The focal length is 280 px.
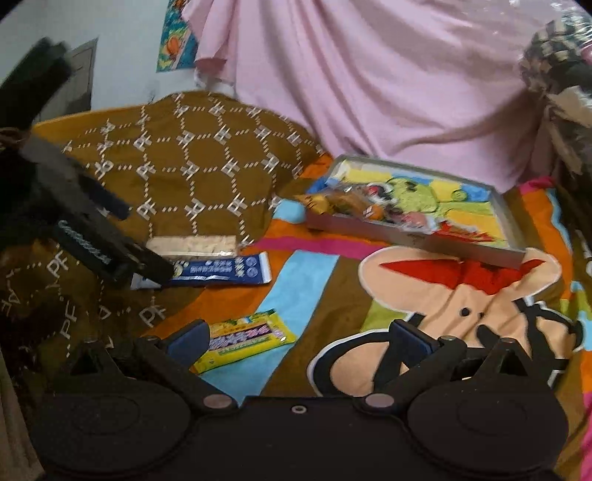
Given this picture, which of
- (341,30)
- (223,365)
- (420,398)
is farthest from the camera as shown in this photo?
(341,30)

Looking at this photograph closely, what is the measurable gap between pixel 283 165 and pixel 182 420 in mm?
488

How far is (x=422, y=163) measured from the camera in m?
0.54

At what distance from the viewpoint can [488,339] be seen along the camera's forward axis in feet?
0.80

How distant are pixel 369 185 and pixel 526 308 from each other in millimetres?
368

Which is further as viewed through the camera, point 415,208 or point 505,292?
point 415,208

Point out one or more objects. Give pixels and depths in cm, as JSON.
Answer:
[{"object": "shallow cardboard tray", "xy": [463, 247], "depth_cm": 34.0}, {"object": "yellow wrapped bar", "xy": [246, 341], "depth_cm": 26.4}]

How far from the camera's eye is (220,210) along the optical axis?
0.43 m

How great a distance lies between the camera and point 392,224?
0.36 metres

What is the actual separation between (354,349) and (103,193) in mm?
298

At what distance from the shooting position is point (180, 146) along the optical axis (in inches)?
16.86

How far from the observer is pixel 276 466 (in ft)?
0.12

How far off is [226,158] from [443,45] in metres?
0.54

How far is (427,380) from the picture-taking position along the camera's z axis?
0.06 meters

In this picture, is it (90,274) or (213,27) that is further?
(213,27)

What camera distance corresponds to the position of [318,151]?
0.57 metres

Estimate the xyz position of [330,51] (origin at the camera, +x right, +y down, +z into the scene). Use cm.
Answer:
(7.2, -46.7, 50.6)

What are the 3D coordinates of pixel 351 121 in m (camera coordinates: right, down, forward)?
(0.115, -0.294, 0.552)
